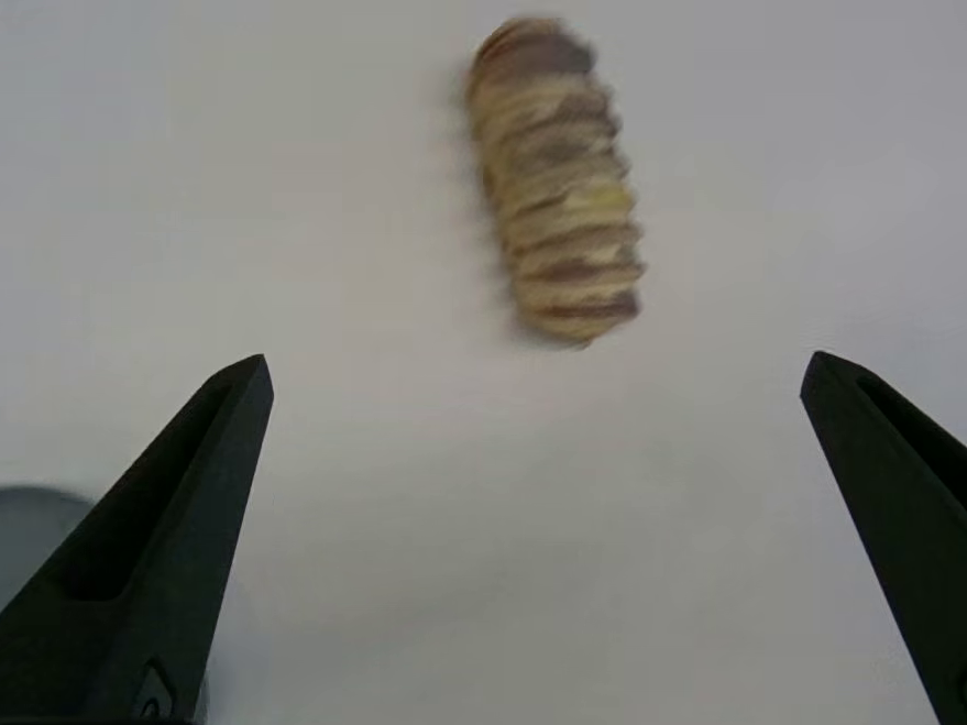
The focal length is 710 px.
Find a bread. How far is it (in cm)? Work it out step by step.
Pixel: (553, 168)
Edge pixels: (488, 194), (625, 163)
Size in pixels = √((625 − 488)² + (194 − 163)²) = 140 px
True size ≈ 6.6 cm
Depth = focal length × true size ÷ size in pixels = 710 × 6.6 ÷ 140 = 33.5 cm
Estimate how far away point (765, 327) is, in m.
0.404
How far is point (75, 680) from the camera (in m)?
0.064
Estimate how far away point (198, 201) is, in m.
0.307
